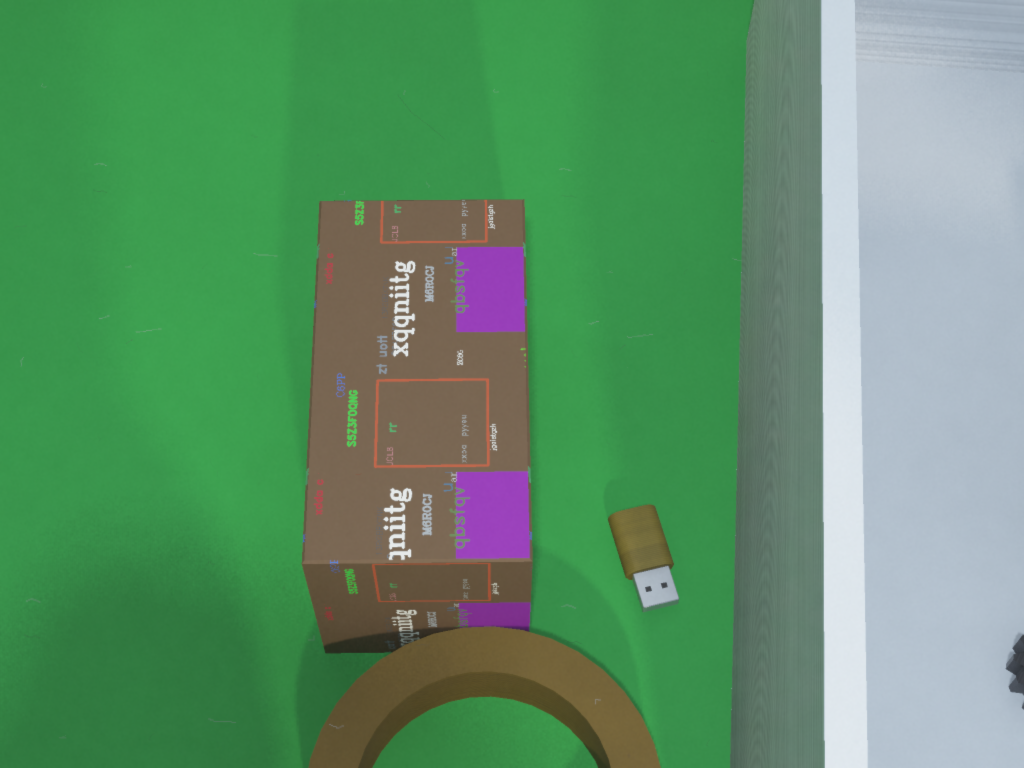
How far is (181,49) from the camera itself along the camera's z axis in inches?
25.61

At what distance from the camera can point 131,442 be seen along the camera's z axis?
56.9 centimetres

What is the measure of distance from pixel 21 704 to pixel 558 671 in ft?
0.552

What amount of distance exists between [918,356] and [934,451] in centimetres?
3.7

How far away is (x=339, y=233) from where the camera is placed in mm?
521

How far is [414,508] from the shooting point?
47.6cm

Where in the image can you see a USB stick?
(645, 555)

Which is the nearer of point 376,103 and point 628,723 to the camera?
point 628,723

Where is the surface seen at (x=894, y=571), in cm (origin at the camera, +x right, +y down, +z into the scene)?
(12.4, 6.1, 54.5)

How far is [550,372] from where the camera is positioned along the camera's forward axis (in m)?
0.583

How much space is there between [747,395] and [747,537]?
5.4 cm

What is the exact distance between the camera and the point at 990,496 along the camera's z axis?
0.559 meters

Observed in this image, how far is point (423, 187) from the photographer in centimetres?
62.0

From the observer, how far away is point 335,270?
1.687ft

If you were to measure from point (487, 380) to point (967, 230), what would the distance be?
213mm

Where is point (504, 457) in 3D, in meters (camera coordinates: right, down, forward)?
(-0.002, 0.021, 0.484)

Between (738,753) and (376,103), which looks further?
(376,103)

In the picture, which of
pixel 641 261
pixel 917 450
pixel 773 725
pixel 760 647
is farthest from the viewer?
pixel 641 261
